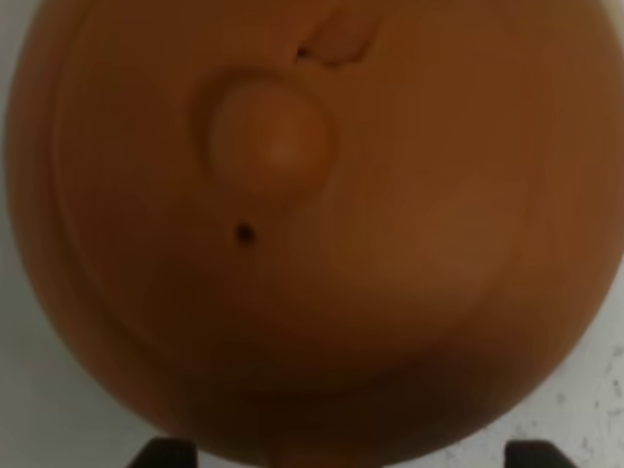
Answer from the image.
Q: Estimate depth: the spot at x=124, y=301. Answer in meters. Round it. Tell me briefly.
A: The z-distance from the camera to the spot at x=124, y=301 is 0.11 metres.
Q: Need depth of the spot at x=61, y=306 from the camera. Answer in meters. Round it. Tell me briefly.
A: The z-distance from the camera to the spot at x=61, y=306 is 0.12 metres.
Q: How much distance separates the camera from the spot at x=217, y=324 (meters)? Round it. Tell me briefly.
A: From the lens, the spot at x=217, y=324 is about 0.11 metres away.
